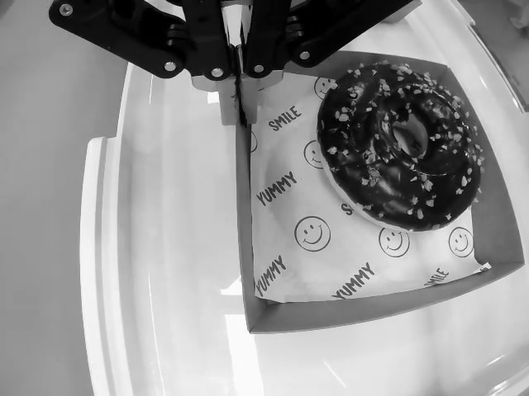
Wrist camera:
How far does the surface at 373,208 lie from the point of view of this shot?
13.5 cm
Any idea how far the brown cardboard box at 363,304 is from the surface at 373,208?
4.5 cm
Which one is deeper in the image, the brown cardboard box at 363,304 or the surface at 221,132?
The surface at 221,132
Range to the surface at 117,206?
14.8 cm
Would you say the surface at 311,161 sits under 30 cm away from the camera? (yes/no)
Yes
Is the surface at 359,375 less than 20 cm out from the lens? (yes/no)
Yes
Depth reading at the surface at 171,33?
9.3 cm
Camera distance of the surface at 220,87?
11.6 cm
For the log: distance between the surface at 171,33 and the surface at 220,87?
3.1 cm
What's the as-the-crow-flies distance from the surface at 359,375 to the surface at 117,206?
15.2 cm
